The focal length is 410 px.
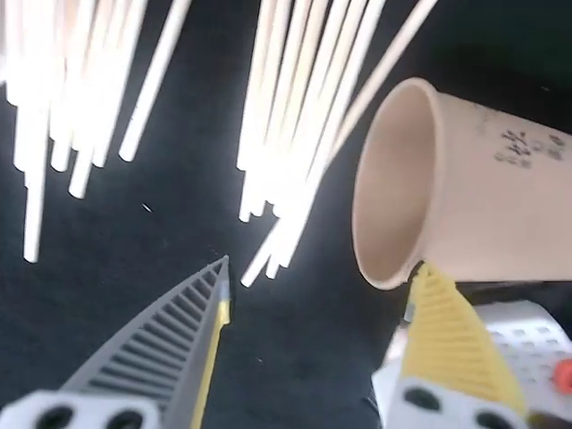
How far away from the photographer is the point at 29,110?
19.1cm

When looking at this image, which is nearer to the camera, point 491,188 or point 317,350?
point 491,188

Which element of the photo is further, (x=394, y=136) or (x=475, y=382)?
(x=394, y=136)

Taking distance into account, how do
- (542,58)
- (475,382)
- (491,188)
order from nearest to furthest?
(475,382)
(491,188)
(542,58)

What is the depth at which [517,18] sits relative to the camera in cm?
16.3

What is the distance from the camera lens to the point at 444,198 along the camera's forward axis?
123 millimetres

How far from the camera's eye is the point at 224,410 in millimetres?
240

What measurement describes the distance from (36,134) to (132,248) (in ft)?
0.233

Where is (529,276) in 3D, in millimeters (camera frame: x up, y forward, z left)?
(-24, 144, -90)

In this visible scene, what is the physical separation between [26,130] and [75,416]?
168 mm

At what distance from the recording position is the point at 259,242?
0.668ft

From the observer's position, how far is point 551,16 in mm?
161

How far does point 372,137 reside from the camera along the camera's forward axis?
176 mm

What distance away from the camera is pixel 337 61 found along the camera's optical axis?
0.569 feet

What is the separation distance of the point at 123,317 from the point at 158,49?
142 millimetres

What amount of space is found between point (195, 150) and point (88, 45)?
6.4 centimetres

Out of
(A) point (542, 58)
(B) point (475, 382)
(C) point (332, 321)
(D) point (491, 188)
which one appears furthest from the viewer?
(C) point (332, 321)

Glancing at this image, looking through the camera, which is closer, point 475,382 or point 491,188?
point 475,382

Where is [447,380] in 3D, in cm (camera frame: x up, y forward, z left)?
(-3.4, 8.2, -3.5)

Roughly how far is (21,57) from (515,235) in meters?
0.211

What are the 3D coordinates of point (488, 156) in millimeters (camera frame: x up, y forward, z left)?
(16, 127, -66)

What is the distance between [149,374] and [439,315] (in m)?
0.069

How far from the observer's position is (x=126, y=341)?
0.090 metres
